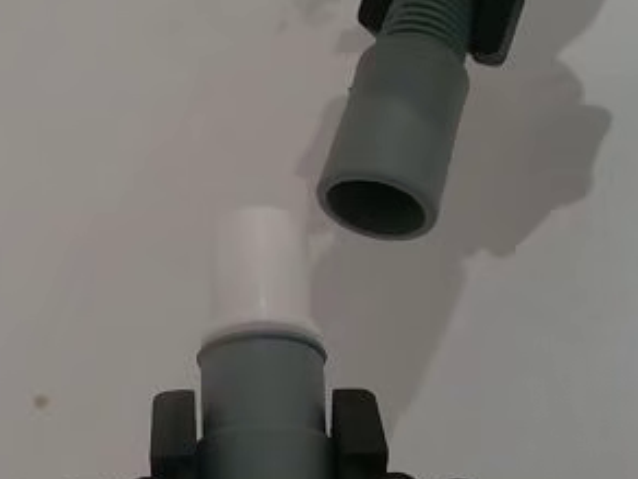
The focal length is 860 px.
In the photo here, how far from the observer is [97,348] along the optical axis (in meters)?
0.269

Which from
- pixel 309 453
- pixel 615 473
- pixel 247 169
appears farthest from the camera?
pixel 247 169

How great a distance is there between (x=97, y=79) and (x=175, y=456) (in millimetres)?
247

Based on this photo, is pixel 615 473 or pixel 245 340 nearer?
pixel 245 340

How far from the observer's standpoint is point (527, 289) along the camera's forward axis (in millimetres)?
255

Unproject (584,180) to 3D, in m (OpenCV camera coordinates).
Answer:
(0.081, -0.018, 0.276)

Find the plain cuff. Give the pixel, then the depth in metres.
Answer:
(394, 141), 0.173 metres

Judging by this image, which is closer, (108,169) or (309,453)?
(309,453)

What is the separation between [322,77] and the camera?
0.327 metres

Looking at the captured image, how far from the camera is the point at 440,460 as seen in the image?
227mm

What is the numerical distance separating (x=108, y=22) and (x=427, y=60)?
0.230 m

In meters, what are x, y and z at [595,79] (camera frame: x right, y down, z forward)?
(0.091, -0.052, 0.300)

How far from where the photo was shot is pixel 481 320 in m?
0.251

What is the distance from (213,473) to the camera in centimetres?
14.0

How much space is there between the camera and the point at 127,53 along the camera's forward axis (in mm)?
360

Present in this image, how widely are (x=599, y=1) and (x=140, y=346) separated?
0.660 feet

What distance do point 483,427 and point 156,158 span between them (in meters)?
0.158

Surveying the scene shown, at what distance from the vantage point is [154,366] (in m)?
0.261
